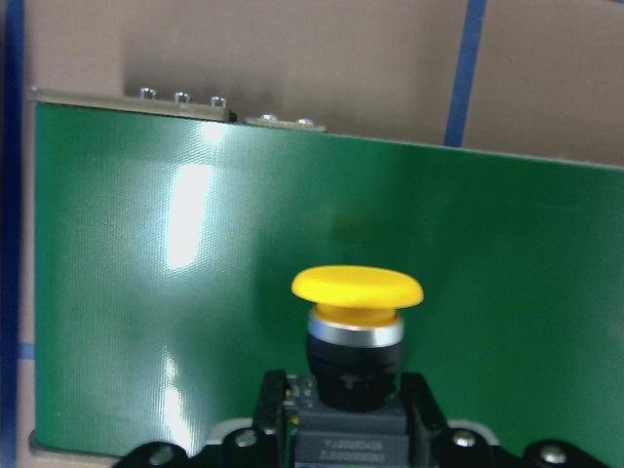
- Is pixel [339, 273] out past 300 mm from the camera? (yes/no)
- no
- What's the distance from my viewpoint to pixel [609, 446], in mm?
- It's 207 mm away.
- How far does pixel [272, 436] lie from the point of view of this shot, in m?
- Maybe 0.113 m.
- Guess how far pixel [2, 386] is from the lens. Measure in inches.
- About 10.6 in.
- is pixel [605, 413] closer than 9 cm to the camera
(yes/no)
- no
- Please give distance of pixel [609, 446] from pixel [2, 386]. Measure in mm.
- Just about 330 mm.
